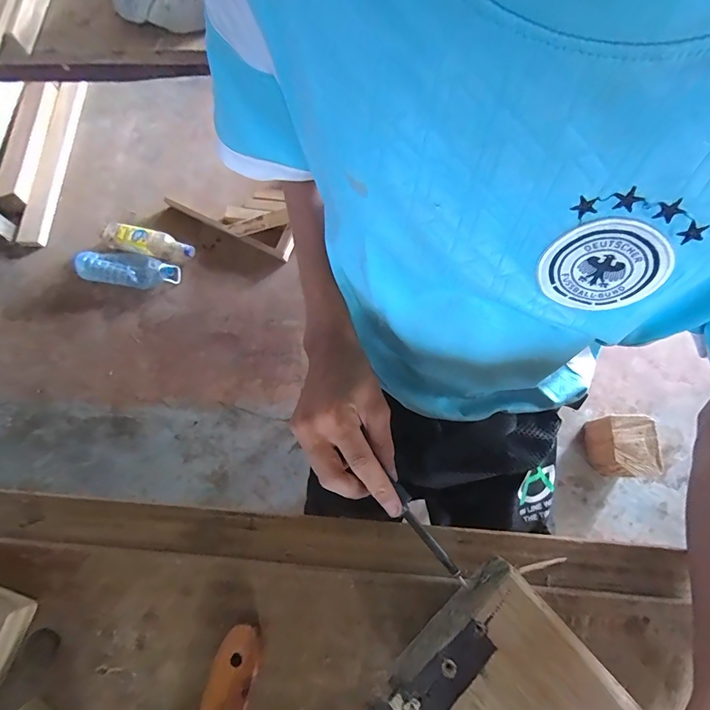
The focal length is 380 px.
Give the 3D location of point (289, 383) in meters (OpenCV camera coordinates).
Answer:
(-0.190, 0.085, 1.117)

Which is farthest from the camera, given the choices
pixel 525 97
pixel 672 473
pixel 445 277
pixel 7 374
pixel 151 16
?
pixel 7 374

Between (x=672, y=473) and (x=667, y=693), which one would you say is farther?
(x=672, y=473)

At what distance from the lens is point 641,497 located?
0.992 meters

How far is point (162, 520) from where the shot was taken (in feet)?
0.939

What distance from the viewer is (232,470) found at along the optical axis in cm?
105.9

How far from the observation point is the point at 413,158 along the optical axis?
17.7 centimetres

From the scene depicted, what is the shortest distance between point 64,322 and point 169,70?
87.0 cm

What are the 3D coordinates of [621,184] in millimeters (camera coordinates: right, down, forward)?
(105, -67, 151)

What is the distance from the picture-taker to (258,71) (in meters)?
0.216

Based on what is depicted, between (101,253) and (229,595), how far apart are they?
126.6 cm

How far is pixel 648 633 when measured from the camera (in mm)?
233

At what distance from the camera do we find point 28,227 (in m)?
1.275

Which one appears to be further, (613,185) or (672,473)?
(672,473)

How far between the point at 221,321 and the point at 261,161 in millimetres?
971

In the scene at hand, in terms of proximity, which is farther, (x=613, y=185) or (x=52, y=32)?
(x=52, y=32)

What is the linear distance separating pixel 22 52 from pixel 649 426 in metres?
1.425

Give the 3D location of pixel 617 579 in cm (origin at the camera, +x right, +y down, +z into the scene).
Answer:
(18.4, 15.8, 25.7)

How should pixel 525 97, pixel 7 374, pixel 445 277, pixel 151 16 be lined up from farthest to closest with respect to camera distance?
pixel 7 374
pixel 151 16
pixel 445 277
pixel 525 97

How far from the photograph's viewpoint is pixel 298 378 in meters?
1.120

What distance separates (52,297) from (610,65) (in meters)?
1.529

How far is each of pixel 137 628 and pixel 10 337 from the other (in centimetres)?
136.7

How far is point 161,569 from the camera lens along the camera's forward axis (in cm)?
26.0
